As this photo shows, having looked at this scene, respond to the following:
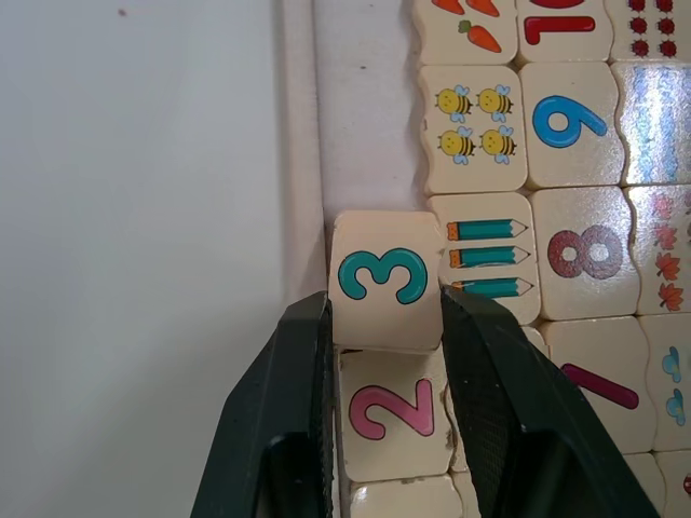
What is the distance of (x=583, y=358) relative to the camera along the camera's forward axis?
0.112 meters

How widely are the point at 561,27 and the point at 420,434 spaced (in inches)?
4.68

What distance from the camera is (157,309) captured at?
0.109 m

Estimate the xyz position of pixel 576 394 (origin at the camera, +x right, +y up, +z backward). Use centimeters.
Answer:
(3.5, -2.1, -6.3)

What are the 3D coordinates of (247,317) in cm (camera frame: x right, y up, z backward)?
(-2.6, -1.5, -11.1)

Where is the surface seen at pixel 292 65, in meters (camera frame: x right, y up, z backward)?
(-0.015, 0.053, -0.116)

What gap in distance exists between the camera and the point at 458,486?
0.108 metres

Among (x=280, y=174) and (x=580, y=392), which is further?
(x=280, y=174)

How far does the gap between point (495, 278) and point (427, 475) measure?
0.175 ft

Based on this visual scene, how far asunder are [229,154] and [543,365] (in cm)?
9.0

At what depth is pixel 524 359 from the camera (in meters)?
0.069

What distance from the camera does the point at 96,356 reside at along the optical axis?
10.8 centimetres

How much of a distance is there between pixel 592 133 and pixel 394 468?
4.15 inches

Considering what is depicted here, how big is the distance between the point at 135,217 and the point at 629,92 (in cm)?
14.1

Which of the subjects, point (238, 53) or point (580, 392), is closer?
point (580, 392)

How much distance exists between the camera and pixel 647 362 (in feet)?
0.371

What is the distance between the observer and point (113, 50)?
4.48 inches

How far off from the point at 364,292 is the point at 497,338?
0.034 meters

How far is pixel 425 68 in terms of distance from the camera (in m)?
0.117

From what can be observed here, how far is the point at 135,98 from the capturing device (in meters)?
0.113
